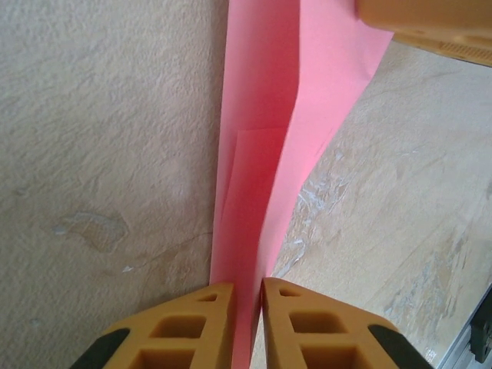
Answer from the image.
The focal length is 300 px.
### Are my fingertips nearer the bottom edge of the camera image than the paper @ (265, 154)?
yes

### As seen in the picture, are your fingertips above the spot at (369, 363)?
yes

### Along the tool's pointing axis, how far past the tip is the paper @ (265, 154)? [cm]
~1.0 centimeters

